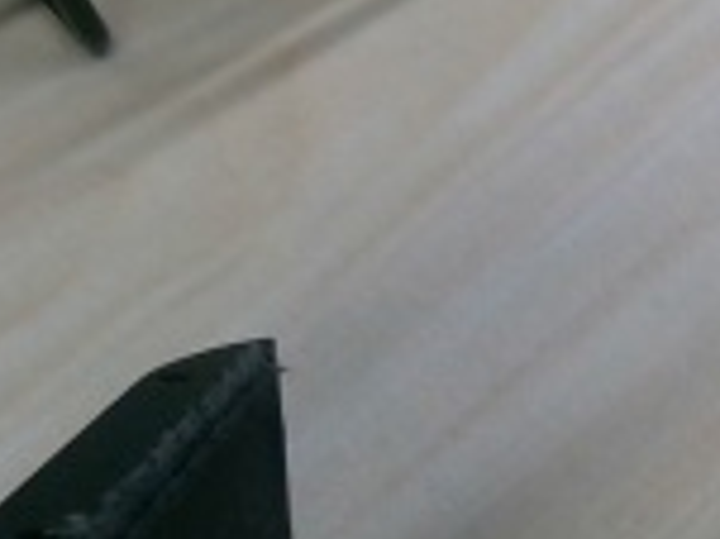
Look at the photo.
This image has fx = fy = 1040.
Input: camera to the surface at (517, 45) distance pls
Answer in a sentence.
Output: Measured from the camera, the surface at (517, 45) is 15.8 cm away.
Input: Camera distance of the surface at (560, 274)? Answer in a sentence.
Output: The surface at (560, 274) sits 13.9 cm from the camera.
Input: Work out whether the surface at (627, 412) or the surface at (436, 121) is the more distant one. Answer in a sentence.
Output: For the surface at (627, 412) versus the surface at (436, 121), the deeper object is the surface at (436, 121).
